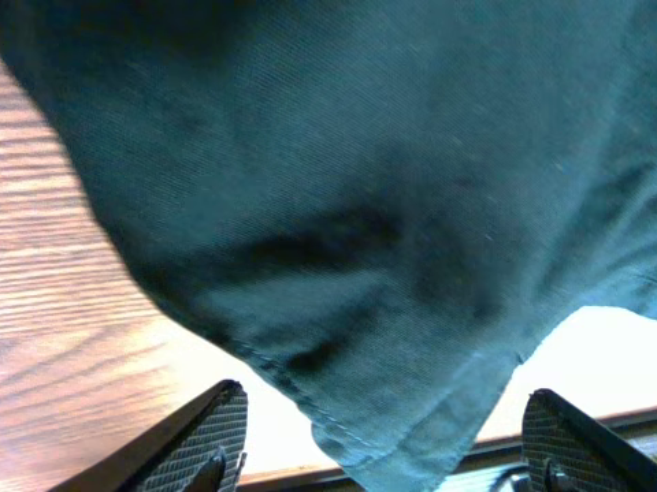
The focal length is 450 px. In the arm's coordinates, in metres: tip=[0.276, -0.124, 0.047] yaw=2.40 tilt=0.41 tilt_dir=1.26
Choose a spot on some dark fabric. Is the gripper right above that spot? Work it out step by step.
Dark fabric: at (397, 175)
Where the gripper would land: (355, 237)
Gap right in the picture ≈ 0.012 m
Gap up in the picture ≈ 0.018 m
Picture right, in the arm's axes = (cos(yaw), sin(yaw)) = (cos(2.40), sin(2.40)) = (-0.737, 0.675)
Picture up, in the arm's axes = (-sin(yaw), cos(yaw)) = (-0.675, -0.737)
Move = gap right · picture right + gap up · picture up = 0.012 · (-0.737, 0.675) + 0.018 · (-0.675, -0.737) = (-0.021, -0.005) m
New position = tip + move = (0.276, -0.124) + (-0.021, -0.005) = (0.255, -0.129) m
Distance to move = √((-0.021)² + (-0.005)²) = 0.022 m
Lined up (within 0.02 m)? 0.022 ≥ 0.02, so no
